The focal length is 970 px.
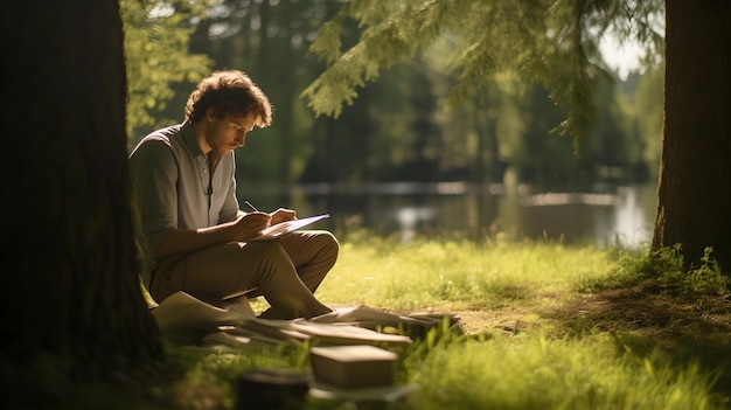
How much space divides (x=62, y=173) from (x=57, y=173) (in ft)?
0.06

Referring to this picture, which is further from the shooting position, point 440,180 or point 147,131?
point 440,180

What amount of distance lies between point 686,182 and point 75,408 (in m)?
5.35

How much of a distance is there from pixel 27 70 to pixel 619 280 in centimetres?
487

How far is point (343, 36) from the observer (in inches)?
1736

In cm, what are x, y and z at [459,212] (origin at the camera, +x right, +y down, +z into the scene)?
(260, 19, 2672)

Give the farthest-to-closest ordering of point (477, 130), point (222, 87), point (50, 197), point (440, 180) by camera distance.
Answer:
point (440, 180) > point (477, 130) > point (222, 87) > point (50, 197)

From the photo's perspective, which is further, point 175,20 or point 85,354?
point 175,20

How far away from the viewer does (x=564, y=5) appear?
26.0ft

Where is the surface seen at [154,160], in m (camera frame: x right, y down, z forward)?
(-1.03, -0.22, 4.72)

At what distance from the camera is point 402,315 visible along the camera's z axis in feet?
15.1

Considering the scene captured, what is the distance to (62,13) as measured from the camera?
3.20 m

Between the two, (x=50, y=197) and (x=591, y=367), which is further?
(x=591, y=367)

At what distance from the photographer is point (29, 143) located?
3.07 metres

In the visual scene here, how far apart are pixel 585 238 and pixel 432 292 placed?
5790 millimetres

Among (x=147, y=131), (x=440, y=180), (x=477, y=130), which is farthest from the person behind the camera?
(x=440, y=180)

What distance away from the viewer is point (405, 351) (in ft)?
13.4

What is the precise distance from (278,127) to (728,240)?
3454cm

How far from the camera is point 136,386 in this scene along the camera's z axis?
306 centimetres

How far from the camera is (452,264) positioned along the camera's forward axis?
356 inches

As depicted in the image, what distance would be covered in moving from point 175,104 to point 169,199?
31.1 metres

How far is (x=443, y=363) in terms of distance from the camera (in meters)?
3.74

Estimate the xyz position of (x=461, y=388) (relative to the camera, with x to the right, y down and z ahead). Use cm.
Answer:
(33, 64, 336)
